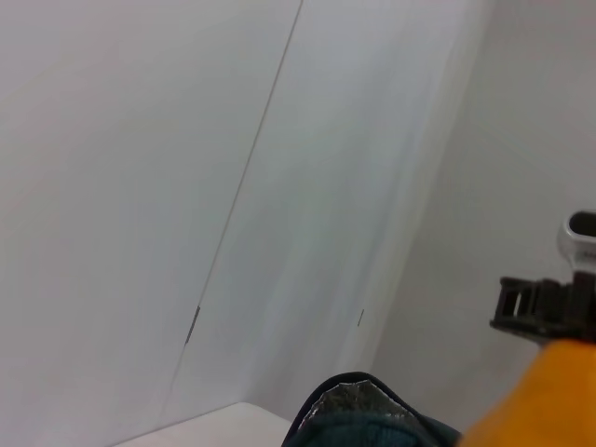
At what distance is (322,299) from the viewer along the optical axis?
1.004 metres

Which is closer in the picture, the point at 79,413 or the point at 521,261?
the point at 79,413

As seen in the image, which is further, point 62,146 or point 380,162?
point 380,162

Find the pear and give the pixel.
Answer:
(531, 400)

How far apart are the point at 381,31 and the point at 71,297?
0.626 metres

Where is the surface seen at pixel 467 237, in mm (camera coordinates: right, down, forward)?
(481, 32, 1554)

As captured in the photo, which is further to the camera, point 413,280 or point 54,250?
point 413,280

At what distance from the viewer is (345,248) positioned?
102.9 centimetres

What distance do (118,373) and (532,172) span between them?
130.0 cm

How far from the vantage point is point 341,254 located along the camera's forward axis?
3.359 feet

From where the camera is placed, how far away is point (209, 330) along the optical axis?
2.174 feet

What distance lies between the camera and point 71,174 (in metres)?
0.405

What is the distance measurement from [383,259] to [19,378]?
999 mm

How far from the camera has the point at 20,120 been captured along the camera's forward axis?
1.166ft

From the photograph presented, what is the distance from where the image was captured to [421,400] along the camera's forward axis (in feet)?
5.056

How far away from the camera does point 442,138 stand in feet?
4.976

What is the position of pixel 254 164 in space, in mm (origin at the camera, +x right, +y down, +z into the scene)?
(-42, -70, 638)

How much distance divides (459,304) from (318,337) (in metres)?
0.631
